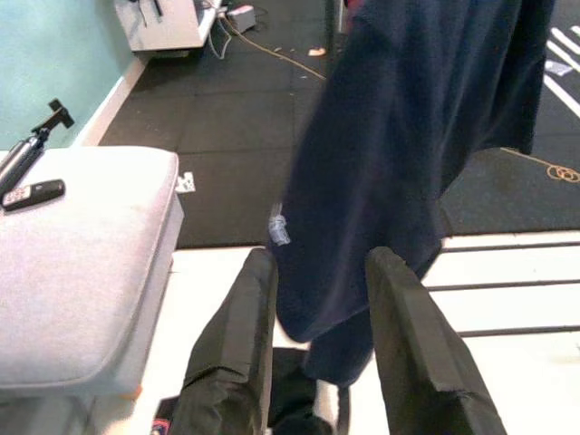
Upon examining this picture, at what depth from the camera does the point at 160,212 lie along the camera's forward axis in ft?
2.284

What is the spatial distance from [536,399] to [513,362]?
74 mm

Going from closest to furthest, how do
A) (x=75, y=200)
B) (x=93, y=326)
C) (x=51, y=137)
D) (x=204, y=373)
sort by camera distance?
(x=204, y=373)
(x=93, y=326)
(x=75, y=200)
(x=51, y=137)

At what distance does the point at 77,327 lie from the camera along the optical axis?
518mm

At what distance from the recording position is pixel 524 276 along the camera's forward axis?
0.914m

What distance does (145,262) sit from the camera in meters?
0.630

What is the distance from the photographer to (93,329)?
0.522 metres

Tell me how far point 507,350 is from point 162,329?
774mm

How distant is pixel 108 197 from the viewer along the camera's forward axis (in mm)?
683

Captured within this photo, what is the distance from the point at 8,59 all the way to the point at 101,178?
21.12 inches

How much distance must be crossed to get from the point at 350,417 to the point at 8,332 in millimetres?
559

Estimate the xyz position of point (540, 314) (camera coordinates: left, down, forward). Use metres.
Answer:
(-0.577, 0.222, 0.850)

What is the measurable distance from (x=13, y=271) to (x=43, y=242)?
6.1cm

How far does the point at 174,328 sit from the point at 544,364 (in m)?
0.815

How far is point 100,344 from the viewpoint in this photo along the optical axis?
0.516 meters

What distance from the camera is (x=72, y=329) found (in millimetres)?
515

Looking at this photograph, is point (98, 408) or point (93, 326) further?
point (98, 408)

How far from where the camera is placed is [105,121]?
130.9cm

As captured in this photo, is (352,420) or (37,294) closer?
(37,294)

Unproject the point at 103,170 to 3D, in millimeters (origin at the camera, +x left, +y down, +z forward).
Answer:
(381, -97, 731)

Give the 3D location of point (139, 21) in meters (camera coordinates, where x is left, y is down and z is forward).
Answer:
(0.613, -0.786, 1.440)

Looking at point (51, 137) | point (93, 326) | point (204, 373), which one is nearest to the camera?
point (204, 373)

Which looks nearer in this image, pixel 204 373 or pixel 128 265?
pixel 204 373
